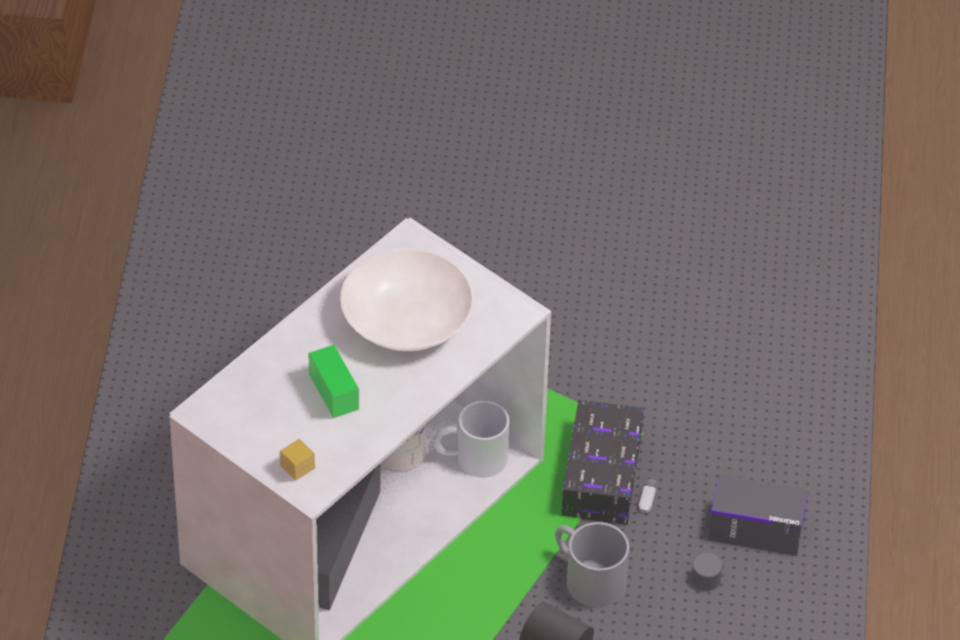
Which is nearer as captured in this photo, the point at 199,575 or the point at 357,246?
the point at 199,575

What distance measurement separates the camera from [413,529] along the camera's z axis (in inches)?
203.77

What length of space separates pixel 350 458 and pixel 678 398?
0.688m

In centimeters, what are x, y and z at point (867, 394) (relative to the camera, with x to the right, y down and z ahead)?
(56.7, 10.9, 536.6)

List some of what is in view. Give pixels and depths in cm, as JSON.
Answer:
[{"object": "cube", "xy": [297, 459], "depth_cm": 480.4}]

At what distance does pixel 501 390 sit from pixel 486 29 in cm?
84.2

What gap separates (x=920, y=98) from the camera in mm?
6977

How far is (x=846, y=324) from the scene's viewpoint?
5.454 m

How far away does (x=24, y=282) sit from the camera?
6.632 meters

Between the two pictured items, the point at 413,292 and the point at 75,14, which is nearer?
the point at 413,292

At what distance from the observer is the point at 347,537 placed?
16.645 feet

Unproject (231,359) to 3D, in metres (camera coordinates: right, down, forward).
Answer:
(-0.365, 0.058, 5.388)

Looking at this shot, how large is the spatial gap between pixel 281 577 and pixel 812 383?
35.74 inches

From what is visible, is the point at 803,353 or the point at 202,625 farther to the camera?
the point at 803,353

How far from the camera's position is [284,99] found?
225.85 inches

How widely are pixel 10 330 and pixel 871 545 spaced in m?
1.580

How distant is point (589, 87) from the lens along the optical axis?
5.766 m

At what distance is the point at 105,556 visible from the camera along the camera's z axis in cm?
514.7
